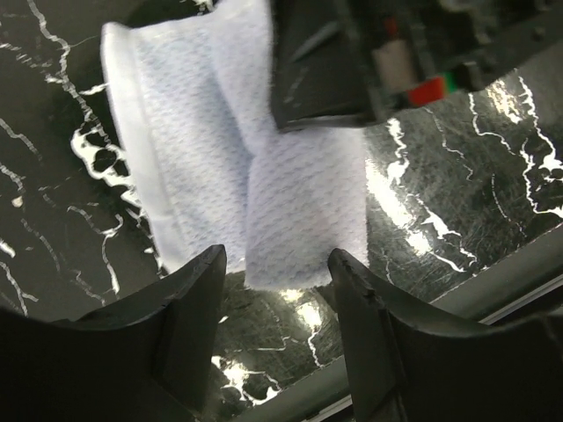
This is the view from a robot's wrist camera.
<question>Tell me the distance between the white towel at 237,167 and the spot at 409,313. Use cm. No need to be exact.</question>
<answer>12 centimetres</answer>
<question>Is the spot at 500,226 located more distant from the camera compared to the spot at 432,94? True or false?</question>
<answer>True</answer>
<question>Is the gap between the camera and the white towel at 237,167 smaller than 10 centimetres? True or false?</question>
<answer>False</answer>
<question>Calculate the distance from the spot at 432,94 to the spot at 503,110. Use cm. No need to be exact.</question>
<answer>13 centimetres</answer>
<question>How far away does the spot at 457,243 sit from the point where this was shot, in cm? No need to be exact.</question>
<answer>19 centimetres</answer>
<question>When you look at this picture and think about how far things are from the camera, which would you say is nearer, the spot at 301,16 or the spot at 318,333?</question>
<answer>The spot at 301,16</answer>
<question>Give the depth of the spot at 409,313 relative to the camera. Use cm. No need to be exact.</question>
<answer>8 centimetres</answer>
